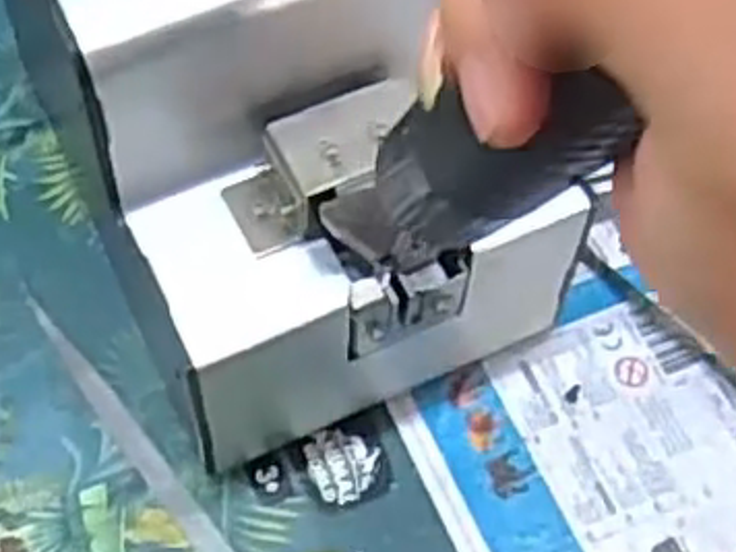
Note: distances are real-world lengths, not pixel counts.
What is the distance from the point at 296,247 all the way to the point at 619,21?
19.8 cm

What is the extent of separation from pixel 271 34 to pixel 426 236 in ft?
0.233

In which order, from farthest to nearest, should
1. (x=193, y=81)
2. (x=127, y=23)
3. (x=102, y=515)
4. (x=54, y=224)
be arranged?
(x=54, y=224), (x=102, y=515), (x=193, y=81), (x=127, y=23)

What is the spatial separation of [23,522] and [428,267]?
0.151 metres

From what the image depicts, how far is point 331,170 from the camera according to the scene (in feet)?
1.076

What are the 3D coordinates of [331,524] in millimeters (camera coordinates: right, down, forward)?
(-12, 76, 390)

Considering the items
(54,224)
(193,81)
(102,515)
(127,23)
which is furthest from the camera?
(54,224)

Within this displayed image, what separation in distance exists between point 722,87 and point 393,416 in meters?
0.268

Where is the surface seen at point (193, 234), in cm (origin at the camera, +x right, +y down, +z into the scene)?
(-4.9, -1.1, 34.3)

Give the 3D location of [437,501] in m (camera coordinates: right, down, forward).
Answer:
(0.021, 0.070, 0.395)

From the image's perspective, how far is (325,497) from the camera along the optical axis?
15.51 inches

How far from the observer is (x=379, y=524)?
15.38 inches

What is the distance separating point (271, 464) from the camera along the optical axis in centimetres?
39.7

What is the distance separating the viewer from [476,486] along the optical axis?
0.398 m

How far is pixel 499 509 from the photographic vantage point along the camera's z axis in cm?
39.5

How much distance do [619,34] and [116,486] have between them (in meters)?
0.280

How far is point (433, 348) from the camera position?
0.415 meters

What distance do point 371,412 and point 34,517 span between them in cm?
11.1

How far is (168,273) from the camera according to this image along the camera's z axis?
33.7 centimetres

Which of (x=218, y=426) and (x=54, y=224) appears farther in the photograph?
(x=54, y=224)

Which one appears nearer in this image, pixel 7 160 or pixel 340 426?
pixel 340 426

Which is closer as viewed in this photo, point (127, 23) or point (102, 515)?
point (127, 23)

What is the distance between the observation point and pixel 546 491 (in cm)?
39.7
